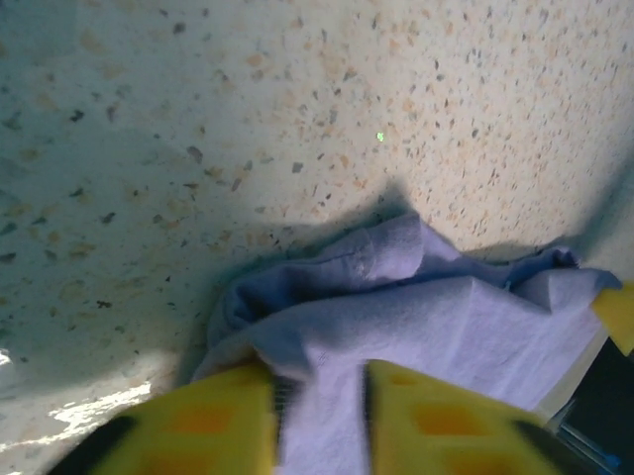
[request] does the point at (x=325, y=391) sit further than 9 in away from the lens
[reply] No
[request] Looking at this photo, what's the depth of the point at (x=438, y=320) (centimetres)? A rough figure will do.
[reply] Around 13 cm.
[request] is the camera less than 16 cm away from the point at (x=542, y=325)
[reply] No
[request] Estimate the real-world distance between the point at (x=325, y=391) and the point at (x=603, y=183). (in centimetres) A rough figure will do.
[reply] ~25 cm
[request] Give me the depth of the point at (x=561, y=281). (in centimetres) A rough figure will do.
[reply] Roughly 21 cm from the viewpoint.
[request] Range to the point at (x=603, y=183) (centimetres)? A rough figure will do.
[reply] Looks like 25 cm.
